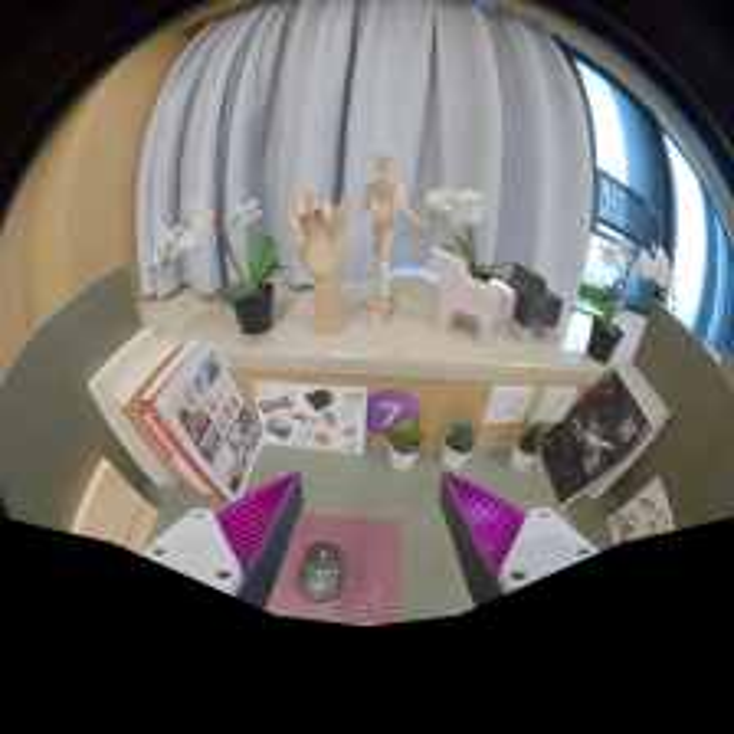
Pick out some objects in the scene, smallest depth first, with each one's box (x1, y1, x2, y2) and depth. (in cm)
- pink mouse pad: [265, 511, 400, 626]; 32.8 cm
- gray computer mouse: [298, 541, 344, 603]; 33.4 cm
- red and white book: [144, 341, 262, 501]; 38.2 cm
- white potted orchid: [151, 197, 279, 334]; 40.8 cm
- wooden hand model: [288, 190, 351, 338]; 41.0 cm
- white potted orchid: [426, 187, 501, 282]; 44.8 cm
- wooden mannequin figure: [360, 151, 426, 315]; 45.0 cm
- white horse figurine: [426, 246, 498, 344]; 47.7 cm
- white wall socket: [534, 387, 577, 423]; 48.6 cm
- small potted succulent: [390, 419, 423, 469]; 49.2 cm
- small potted succulent: [508, 423, 544, 472]; 49.5 cm
- white wall socket: [482, 387, 534, 423]; 49.6 cm
- small potted succulent: [442, 423, 478, 469]; 49.7 cm
- white sticker sheet: [252, 380, 367, 452]; 52.7 cm

